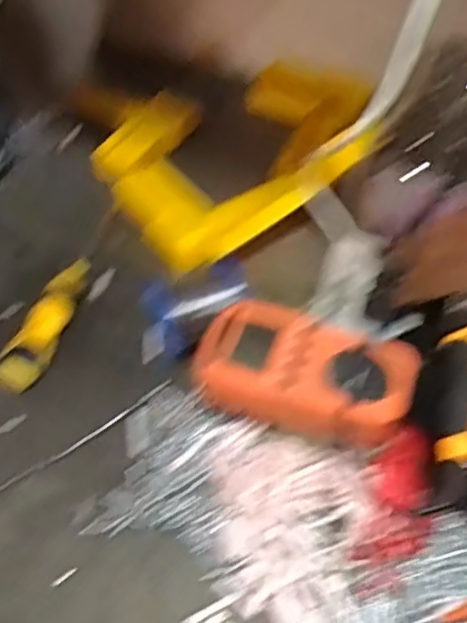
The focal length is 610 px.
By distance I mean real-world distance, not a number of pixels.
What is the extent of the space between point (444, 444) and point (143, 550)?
7.61 inches

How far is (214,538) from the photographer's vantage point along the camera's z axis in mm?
370

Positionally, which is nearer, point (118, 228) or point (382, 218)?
point (382, 218)

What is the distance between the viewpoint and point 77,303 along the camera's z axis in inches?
19.17

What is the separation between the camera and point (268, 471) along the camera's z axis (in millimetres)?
391

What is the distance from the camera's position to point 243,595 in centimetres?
34.9

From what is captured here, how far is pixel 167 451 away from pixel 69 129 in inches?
15.23

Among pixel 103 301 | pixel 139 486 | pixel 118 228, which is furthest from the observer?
pixel 118 228

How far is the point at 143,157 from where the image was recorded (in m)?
0.60

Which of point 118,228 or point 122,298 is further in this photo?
point 118,228

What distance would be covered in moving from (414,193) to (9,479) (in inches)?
14.80

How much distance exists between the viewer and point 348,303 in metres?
0.46

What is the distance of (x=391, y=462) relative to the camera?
39.1 centimetres

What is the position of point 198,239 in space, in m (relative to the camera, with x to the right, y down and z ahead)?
(-0.030, -0.060, 0.524)

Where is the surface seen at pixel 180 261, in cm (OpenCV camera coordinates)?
(-4.5, -4.2, 51.8)

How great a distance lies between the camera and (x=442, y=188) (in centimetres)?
50.3

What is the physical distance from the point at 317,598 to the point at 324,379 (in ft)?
0.43

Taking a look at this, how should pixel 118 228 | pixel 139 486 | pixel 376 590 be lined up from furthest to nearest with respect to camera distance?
pixel 118 228, pixel 139 486, pixel 376 590

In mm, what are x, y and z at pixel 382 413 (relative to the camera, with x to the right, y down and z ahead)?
(89, 61, 359)

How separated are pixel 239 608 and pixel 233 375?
0.14 metres

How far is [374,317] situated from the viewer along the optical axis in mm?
444

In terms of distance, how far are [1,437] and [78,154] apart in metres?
0.33

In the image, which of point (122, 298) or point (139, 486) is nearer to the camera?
point (139, 486)
